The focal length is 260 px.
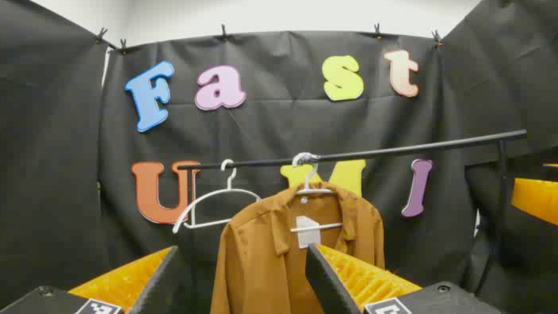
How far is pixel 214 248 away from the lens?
87.4 centimetres

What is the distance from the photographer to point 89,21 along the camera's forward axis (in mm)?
1046

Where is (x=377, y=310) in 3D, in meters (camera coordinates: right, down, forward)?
(0.041, 0.069, 0.077)

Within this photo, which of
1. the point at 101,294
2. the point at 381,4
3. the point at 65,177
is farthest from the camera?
the point at 381,4

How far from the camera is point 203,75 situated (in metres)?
0.950

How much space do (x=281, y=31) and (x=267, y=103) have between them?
40.3 cm

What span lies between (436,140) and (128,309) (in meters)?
1.138

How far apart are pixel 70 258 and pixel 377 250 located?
979mm

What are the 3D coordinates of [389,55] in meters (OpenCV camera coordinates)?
(0.513, -0.503, 0.981)

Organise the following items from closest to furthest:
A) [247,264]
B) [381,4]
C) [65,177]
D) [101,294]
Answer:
1. [101,294]
2. [247,264]
3. [65,177]
4. [381,4]

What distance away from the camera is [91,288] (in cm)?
8.0

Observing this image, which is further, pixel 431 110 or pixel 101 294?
pixel 431 110

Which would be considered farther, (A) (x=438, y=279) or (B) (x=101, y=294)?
(A) (x=438, y=279)

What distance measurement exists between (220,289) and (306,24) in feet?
3.847

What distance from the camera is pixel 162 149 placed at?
91.4 cm

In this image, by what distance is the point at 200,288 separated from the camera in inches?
33.69

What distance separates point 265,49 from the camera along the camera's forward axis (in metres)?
0.979

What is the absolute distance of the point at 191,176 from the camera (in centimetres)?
88.6

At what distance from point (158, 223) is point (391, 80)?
1.157m

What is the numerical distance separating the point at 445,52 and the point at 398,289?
4.247ft

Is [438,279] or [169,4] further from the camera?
[169,4]

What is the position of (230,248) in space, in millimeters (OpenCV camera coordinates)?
(-88, 199, 448)

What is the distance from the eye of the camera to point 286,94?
0.962 meters
